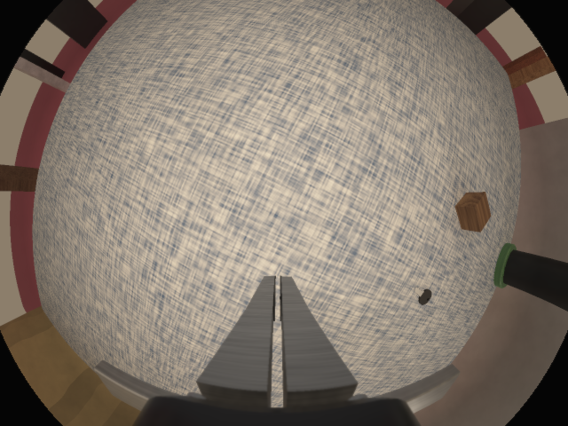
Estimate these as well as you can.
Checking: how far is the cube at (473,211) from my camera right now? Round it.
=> Somewhere near 0.14 meters.
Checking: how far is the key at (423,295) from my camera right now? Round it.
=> Somewhere near 0.18 meters.
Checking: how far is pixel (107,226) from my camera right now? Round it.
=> Somewhere near 0.17 meters.
